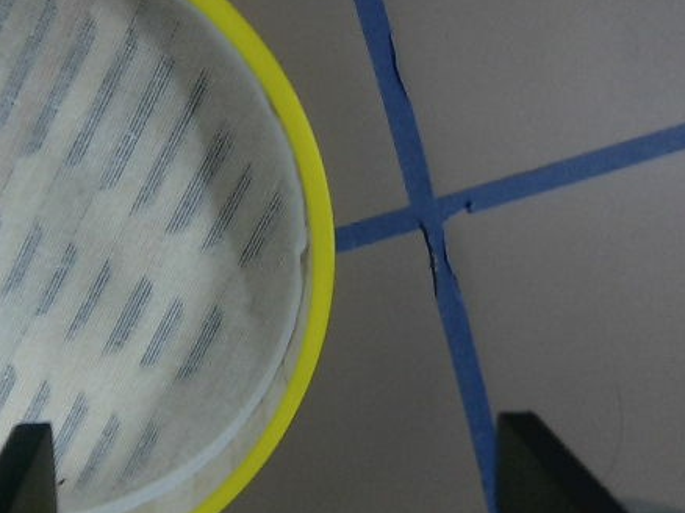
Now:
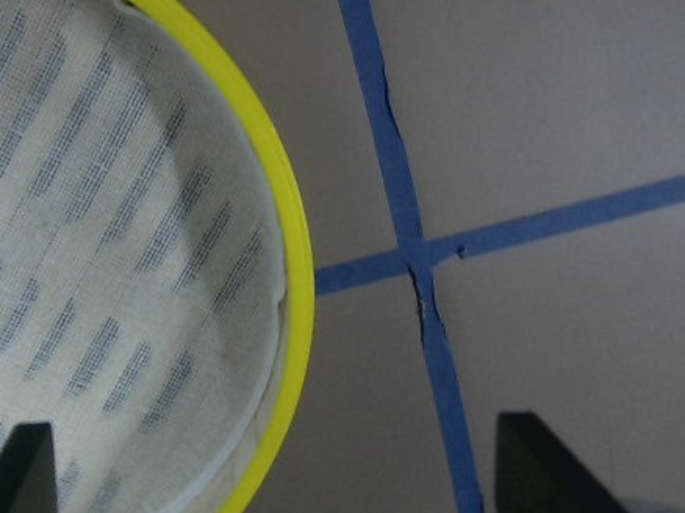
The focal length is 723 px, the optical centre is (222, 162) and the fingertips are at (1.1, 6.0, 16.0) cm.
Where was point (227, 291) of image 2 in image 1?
[252, 248]
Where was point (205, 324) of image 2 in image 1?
[233, 280]
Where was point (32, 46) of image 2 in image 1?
[63, 25]
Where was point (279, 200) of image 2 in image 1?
[299, 160]
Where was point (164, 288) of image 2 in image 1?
[194, 248]
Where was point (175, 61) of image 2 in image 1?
[198, 33]
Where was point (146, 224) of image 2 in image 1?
[174, 188]
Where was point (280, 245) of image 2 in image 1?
[301, 202]
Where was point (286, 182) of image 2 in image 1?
[307, 142]
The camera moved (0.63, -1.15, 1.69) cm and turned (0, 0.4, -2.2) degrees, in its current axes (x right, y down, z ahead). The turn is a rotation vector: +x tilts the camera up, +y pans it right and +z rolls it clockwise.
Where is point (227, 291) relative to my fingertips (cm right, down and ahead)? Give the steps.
Same point in image 1: (252, 248)
Lens distortion: small
Without the rotation = (252, 248) rotated by (0, -0.4, 2.2) degrees = (244, 249)
Shift in y = 249 - 291 = -42 px
Pixels from centre = 249 - 162 = 87 px
Depth = (focal length * move down - pixels from centre * move ahead) / shift = (723 * (-1.15) - 87 * 1.69) / (-42) = (-831.45 - 147.03) / (-42) = -978.48 / (-42) = 23.3 cm
Right of the camera = (x - centre x) * depth / focal length = (227 - 222) * 23.3 / 723 = 0.2 cm
Down from the camera = (y - centre y) * depth / focal length = (291 - 162) * 23.3 / 723 = 4.2 cm
Offset = (right, down, depth) - fingertips = (0.2, 4.2, 23.3) - (1.1, 6.0, 16.0) = (-0.9, -1.8, 7.3) cm
Would the fingertips close on that exact spot? no
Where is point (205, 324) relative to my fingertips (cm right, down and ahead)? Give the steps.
Same point in image 1: (233, 280)
Lens distortion: small
Without the rotation = (233, 280) rotated by (0, -0.4, 2.2) degrees = (223, 280)
Shift in y = 280 - 324 = -44 px
Pixels from centre = 280 - 162 = 118 px
Depth = (focal length * move down - pixels from centre * move ahead) / shift = (723 * (-1.15) - 118 * 1.69) / (-44) = (-831.45 - 199.42) / (-44) = -1030.87 / (-44) = 23.4 cm
Right of the camera = (x - centre x) * depth / focal length = (205 - 222) * 23.4 / 723 = -0.6 cm
Down from the camera = (y - centre y) * depth / focal length = (324 - 162) * 23.4 / 723 = 5.2 cm
Offset = (right, down, depth) - fingertips = (-0.6, 5.2, 23.4) - (1.1, 6.0, 16.0) = (-1.7, -0.8, 7.4) cm
Would the fingertips close on that exact spot? no
